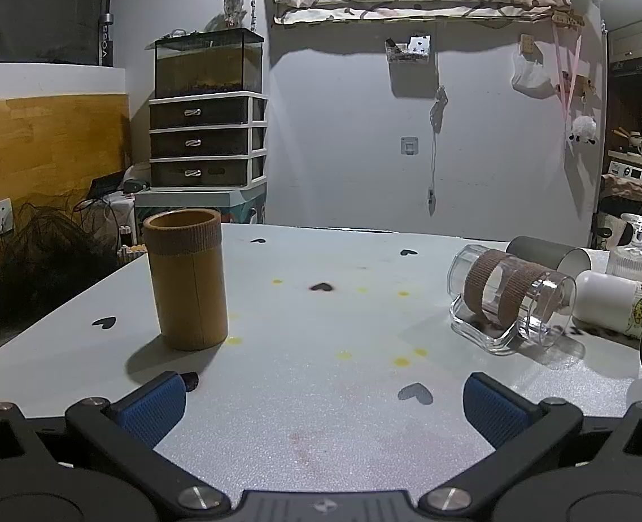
Query: Estimate the distance between the camera and the spot at (182, 42). I need it in cm. Reply in plain English.
Result: The camera is 111.0 cm from the spot at (182, 42).
Query: How far does the camera sit from the spot at (418, 193), in cm? Reply in plain English.
Result: The spot at (418, 193) sits about 130.8 cm away.
Query: Need depth of the spot at (586, 108) from the camera. I need it in cm. Reply in plain English.
Result: I'd say 108.2 cm.
Query: How much distance separates the camera from the spot at (30, 174), in cm? Reply in plain English.
Result: Looks like 94.4 cm.
Query: How far does the camera sit from the spot at (241, 396), in cm? Reply in plain English.
Result: That's 31.2 cm.
Query: What is the distance between the camera and the spot at (391, 224), in cm? Reply in plain English.
Result: I'd estimate 135.3 cm.
Query: What is the distance between the camera and the spot at (618, 126), in cm? Reply in plain English.
Result: 271.2 cm, roughly.
